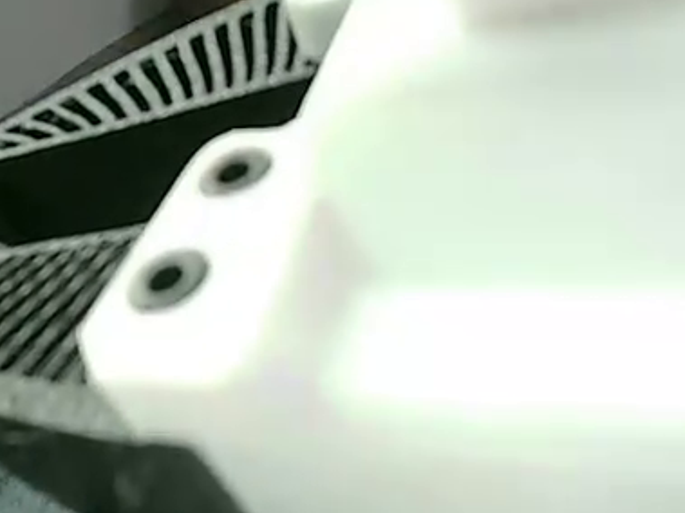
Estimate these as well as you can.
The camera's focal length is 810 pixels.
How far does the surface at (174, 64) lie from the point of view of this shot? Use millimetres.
98 millimetres.
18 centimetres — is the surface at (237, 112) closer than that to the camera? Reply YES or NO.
YES.
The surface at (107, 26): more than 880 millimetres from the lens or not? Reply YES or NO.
NO.
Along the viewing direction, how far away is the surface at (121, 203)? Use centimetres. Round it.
10 centimetres.
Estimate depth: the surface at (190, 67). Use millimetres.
95 millimetres.
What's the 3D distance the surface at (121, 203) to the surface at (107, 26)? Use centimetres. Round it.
41 centimetres.
